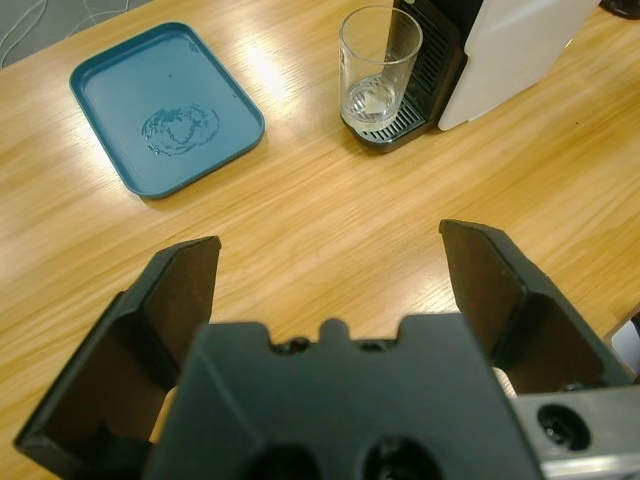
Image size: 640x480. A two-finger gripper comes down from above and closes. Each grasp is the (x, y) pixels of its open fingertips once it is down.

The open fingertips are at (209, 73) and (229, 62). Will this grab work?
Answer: Yes

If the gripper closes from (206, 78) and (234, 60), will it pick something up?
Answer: Yes

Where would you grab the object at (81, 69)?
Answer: [[215, 78], [234, 68]]

